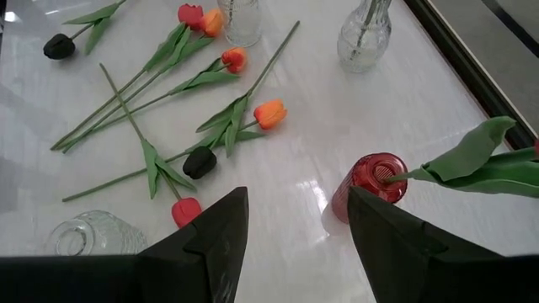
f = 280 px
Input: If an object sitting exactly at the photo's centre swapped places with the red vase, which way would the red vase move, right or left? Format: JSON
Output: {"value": "left"}
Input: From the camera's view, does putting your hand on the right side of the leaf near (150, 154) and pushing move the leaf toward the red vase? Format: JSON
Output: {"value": "no"}
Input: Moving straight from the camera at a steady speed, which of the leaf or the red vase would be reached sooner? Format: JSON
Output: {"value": "the red vase"}
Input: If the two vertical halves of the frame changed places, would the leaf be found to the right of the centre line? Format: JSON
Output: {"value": "yes"}
